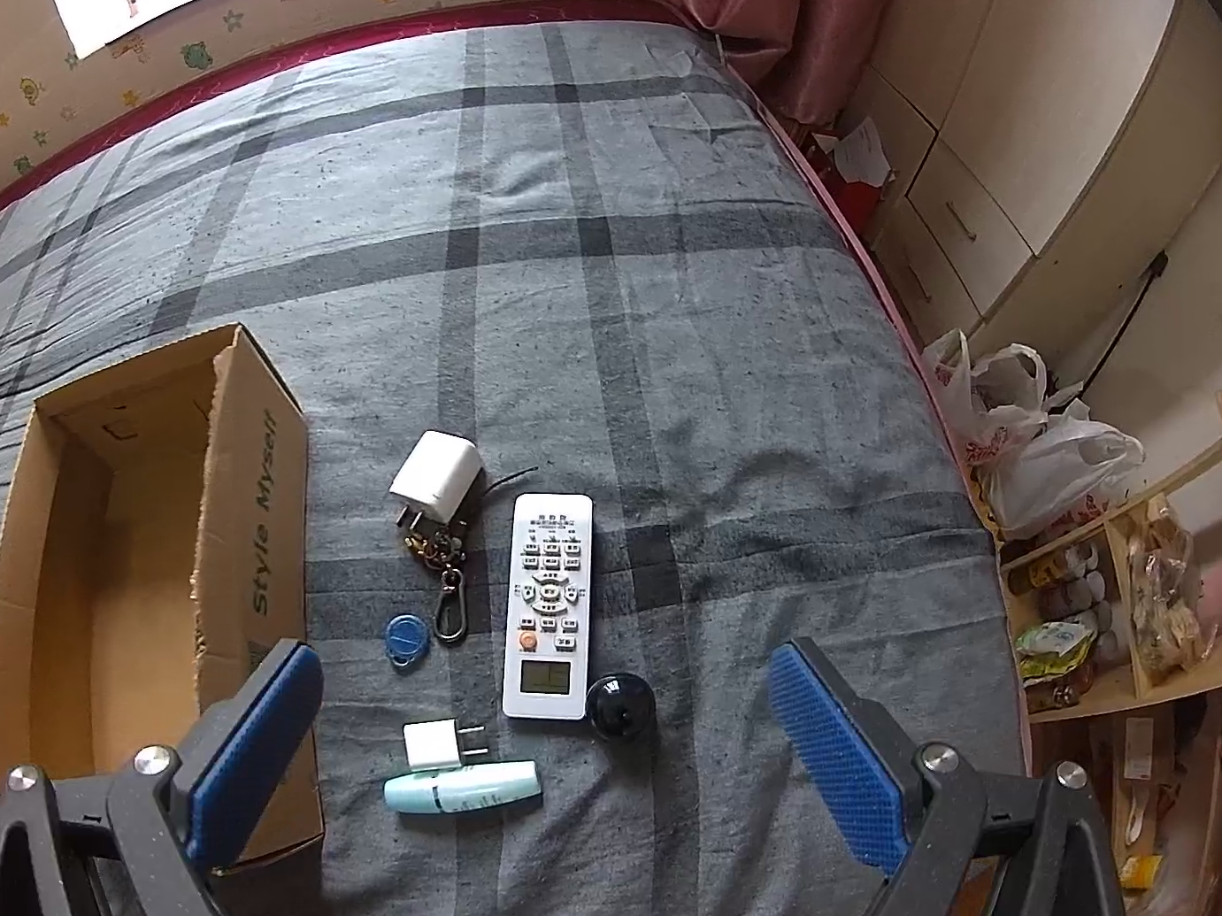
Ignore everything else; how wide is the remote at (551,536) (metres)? 0.046 metres
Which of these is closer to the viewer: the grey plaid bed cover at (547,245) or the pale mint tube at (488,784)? the pale mint tube
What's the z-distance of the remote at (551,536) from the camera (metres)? 0.322 metres
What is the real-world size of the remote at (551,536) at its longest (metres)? 0.133 metres
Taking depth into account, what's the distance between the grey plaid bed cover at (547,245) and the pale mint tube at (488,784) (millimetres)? 413 millimetres
